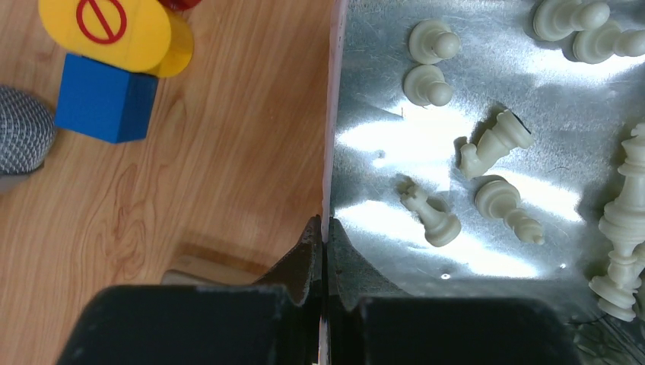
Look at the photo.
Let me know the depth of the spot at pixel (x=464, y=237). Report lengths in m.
0.175
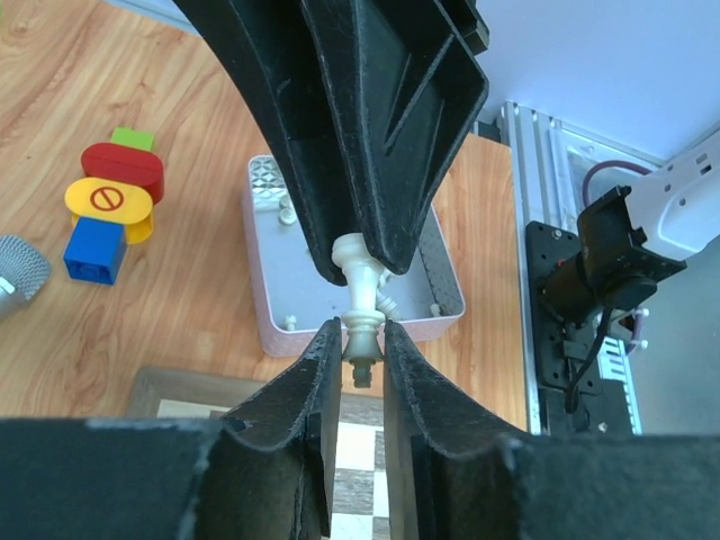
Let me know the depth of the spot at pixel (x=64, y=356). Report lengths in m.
0.352
